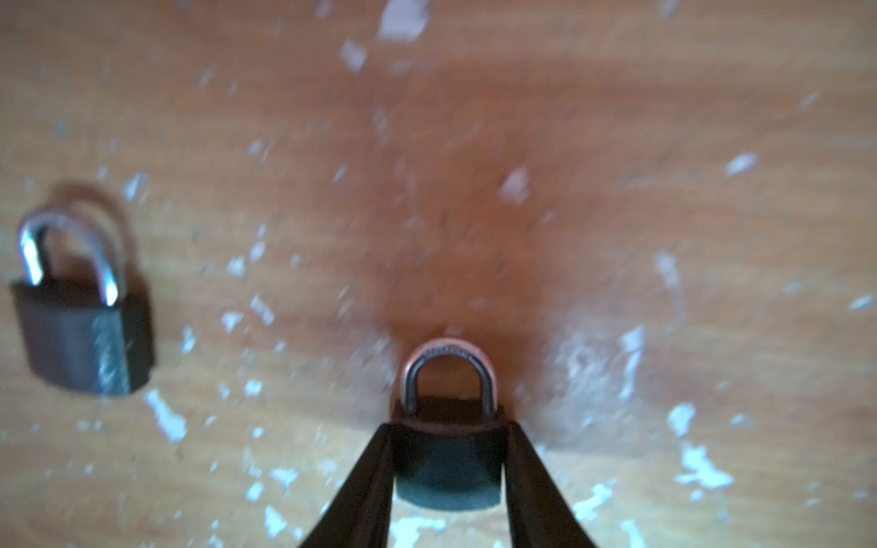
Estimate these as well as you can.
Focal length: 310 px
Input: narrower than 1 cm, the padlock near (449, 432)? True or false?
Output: False.
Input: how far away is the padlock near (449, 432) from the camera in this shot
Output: 8.3 cm.
